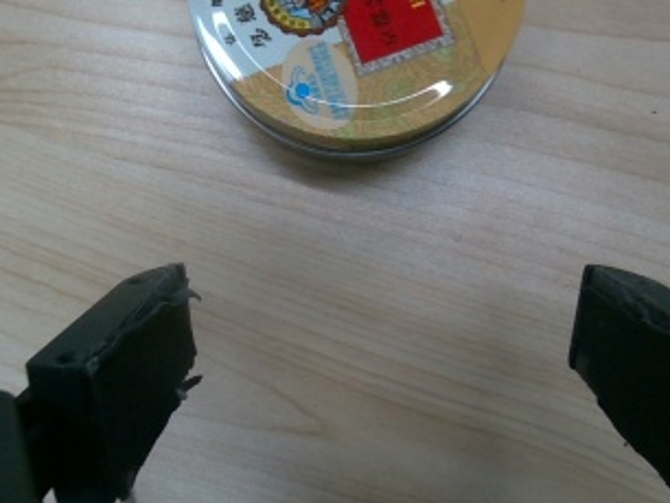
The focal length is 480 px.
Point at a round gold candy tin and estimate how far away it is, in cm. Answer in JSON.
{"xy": [355, 75], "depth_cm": 9.5}
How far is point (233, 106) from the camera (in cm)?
11.8
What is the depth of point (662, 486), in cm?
11.7
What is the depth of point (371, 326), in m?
0.117
